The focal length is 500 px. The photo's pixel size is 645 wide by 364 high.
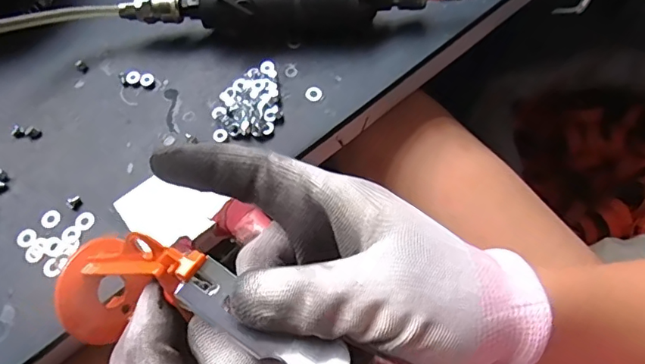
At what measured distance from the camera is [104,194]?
0.35 meters

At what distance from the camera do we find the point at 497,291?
19.7 cm

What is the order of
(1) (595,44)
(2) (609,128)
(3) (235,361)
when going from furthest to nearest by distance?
1. (2) (609,128)
2. (1) (595,44)
3. (3) (235,361)

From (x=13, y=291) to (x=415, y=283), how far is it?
0.28m

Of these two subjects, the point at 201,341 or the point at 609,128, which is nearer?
the point at 201,341

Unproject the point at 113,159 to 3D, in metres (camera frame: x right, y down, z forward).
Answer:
(-0.154, -0.017, 0.361)

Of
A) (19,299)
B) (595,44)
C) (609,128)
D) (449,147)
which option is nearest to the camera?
(19,299)

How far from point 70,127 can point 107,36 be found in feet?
0.28

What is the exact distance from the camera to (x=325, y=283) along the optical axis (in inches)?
6.88

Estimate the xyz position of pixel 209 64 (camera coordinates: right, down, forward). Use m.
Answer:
(-0.092, -0.095, 0.396)

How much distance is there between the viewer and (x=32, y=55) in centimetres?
40.5

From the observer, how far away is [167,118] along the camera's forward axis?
37.5 cm

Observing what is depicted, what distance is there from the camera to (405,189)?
1.363 feet

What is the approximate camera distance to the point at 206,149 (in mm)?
192

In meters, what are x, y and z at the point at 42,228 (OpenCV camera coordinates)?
(-0.194, 0.032, 0.338)

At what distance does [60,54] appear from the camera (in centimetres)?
40.2

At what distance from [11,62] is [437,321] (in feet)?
1.32

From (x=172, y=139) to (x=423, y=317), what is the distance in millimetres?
252

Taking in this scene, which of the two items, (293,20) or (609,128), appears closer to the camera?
(293,20)

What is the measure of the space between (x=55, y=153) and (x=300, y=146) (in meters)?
0.18

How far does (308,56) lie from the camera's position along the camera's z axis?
40.0 centimetres

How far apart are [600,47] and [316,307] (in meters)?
0.66

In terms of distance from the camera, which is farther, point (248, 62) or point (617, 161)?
point (617, 161)
